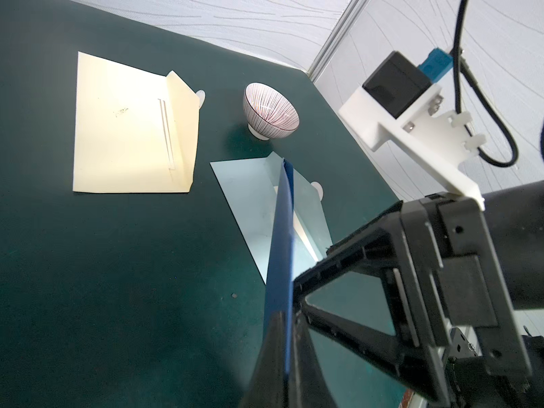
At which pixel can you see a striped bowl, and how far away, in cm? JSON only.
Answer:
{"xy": [271, 113], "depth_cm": 45.0}

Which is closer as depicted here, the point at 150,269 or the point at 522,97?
the point at 150,269

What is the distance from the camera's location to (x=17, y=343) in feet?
0.57

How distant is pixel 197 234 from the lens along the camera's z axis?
0.910 feet

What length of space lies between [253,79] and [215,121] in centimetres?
21.3

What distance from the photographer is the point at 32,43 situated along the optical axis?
304 mm

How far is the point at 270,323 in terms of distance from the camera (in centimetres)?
8.8

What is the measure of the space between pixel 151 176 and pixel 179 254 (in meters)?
0.10

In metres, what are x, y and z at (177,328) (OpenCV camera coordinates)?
(-0.085, 0.107, 0.222)

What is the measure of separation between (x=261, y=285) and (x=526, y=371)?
22.7cm

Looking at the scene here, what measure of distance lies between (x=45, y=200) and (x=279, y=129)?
0.972 feet

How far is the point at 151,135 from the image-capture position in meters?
0.32

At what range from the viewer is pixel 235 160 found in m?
0.37

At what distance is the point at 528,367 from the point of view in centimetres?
8.9

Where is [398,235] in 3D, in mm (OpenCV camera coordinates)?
(65, 15, 112)

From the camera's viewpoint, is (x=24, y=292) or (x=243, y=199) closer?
(x=24, y=292)

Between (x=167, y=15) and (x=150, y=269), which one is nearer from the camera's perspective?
(x=150, y=269)

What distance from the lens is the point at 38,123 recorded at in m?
0.26

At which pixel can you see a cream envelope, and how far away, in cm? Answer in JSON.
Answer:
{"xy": [125, 123], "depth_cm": 30.7}

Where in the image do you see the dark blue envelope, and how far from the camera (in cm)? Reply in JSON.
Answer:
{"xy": [282, 247], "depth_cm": 10.9}
